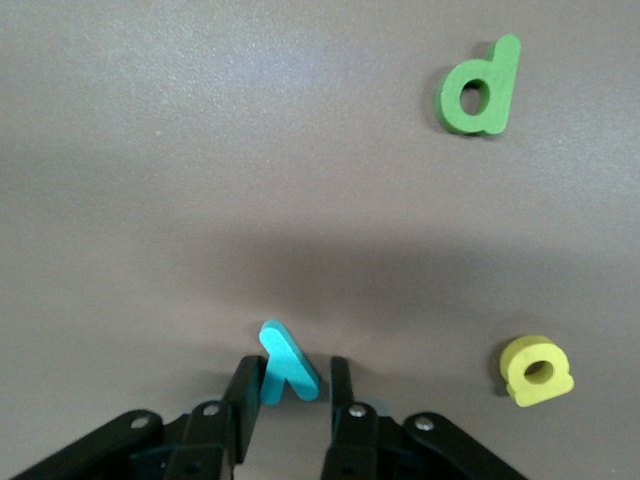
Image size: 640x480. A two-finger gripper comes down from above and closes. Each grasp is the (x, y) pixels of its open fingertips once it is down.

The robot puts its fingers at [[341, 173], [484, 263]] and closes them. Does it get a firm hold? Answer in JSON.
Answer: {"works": false, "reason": "misses"}

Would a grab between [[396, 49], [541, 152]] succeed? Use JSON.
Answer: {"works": true}

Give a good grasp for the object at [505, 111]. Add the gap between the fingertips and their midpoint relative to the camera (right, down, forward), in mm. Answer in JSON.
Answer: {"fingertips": [[406, 83], [536, 92]], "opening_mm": 47, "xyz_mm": [53, -55, 137]}

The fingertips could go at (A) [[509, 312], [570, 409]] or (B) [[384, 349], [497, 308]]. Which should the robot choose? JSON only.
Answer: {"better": "A", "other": "misses"}

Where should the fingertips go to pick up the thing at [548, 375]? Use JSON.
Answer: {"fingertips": [[475, 384], [587, 349]]}

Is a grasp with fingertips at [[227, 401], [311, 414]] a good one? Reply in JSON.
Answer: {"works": false, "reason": "slips"}

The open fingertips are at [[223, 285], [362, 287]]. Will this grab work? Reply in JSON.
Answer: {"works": false, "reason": "misses"}

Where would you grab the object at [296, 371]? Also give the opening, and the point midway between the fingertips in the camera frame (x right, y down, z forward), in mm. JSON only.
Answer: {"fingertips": [[206, 366], [372, 370]], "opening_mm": 67, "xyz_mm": [-13, 51, 155]}

